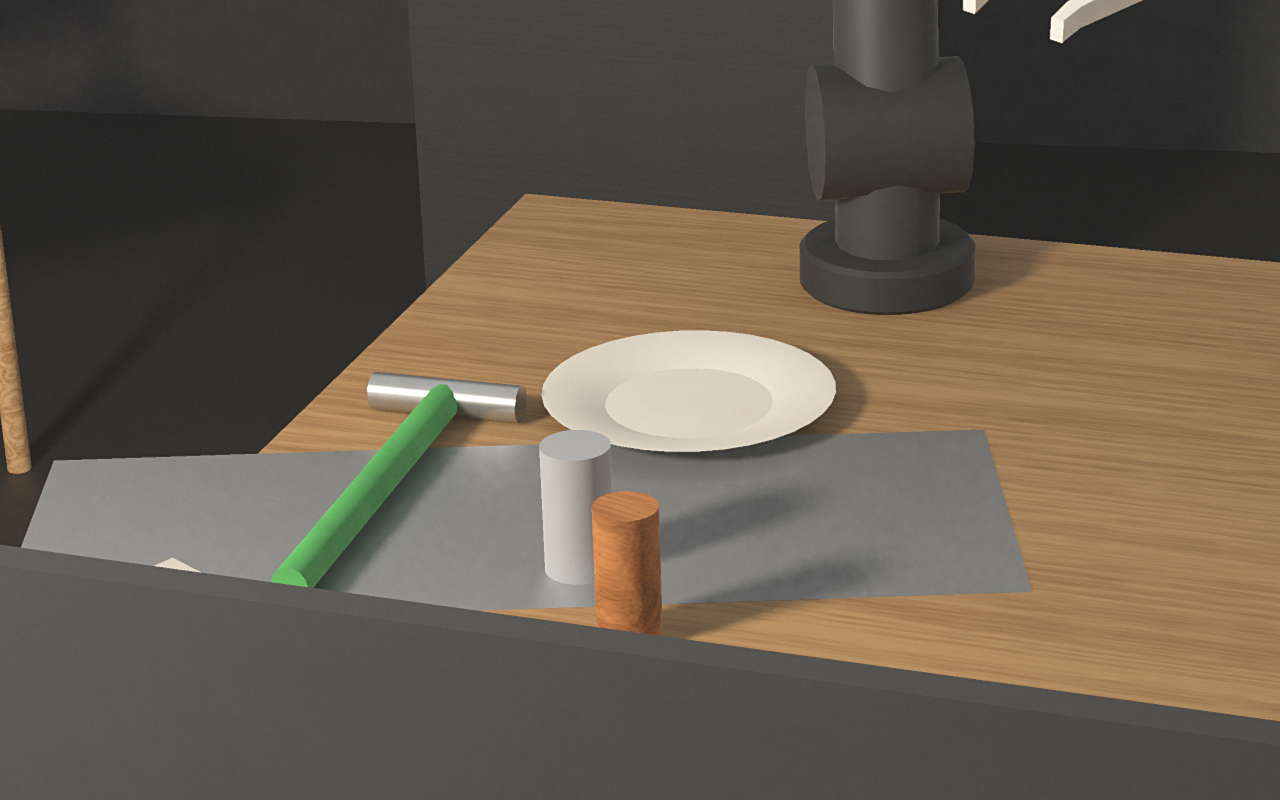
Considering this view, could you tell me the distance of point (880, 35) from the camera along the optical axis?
2160 millimetres

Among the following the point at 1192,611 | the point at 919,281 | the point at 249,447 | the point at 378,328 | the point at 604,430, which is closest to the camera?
the point at 1192,611

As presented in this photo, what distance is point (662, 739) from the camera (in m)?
1.345

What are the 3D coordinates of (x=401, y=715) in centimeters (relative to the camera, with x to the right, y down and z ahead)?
(-11.3, 15.0, 138.8)

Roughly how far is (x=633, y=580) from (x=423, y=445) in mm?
307

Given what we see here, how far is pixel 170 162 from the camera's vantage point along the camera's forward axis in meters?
4.451

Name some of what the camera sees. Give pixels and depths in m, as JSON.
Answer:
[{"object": "cylinder", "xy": [627, 562], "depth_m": 1.723}, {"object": "plate", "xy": [689, 390], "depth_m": 2.084}]

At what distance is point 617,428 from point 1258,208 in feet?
7.620

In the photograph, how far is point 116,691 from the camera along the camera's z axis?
143.8cm

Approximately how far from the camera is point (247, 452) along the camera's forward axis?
350.1cm

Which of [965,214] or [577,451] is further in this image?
[965,214]

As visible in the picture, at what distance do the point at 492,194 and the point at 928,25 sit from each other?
1.525 meters

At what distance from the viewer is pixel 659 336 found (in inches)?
84.58

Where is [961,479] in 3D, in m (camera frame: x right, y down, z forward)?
(0.215, 0.053, 1.949)

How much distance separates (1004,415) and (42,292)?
222.6 centimetres

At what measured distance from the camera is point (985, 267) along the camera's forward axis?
2.291 m

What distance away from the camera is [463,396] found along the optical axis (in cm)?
204.6

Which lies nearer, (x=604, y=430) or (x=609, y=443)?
(x=609, y=443)
